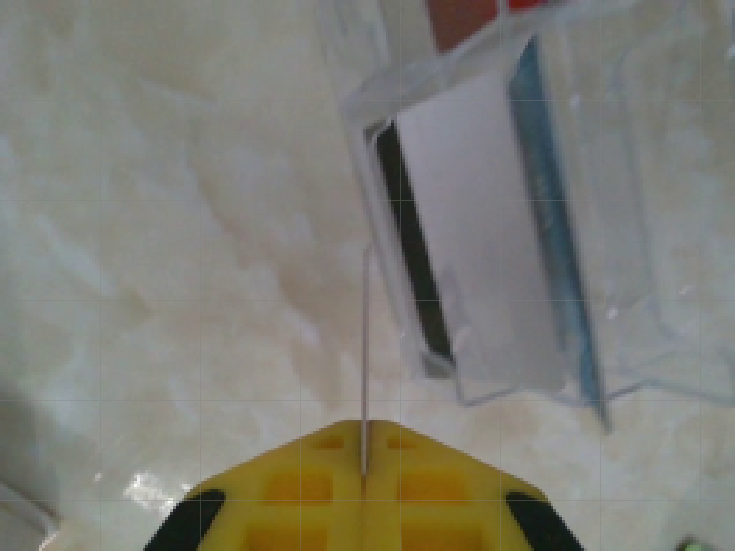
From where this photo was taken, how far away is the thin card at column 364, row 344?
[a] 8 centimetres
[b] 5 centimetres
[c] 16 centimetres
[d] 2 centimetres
c
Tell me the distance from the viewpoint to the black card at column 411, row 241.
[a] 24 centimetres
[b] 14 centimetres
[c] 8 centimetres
b
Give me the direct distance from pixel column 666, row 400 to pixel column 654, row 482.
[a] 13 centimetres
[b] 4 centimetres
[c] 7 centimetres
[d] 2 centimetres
b
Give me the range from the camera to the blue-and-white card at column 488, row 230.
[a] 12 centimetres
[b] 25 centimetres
a
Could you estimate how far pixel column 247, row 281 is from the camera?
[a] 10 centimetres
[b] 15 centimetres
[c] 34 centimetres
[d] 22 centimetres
b
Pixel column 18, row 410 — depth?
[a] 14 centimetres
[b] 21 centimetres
a
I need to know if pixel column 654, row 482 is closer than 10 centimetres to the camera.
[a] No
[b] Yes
a
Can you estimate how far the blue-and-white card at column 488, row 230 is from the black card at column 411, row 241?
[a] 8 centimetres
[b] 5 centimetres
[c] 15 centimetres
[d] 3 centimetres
d
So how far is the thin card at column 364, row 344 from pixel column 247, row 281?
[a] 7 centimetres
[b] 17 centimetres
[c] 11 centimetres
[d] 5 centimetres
d
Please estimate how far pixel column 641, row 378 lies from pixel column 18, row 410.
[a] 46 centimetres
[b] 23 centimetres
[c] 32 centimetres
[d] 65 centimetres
b
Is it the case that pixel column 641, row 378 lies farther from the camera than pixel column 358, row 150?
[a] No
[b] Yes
b
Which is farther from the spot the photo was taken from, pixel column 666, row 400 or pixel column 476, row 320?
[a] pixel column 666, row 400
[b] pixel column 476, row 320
a
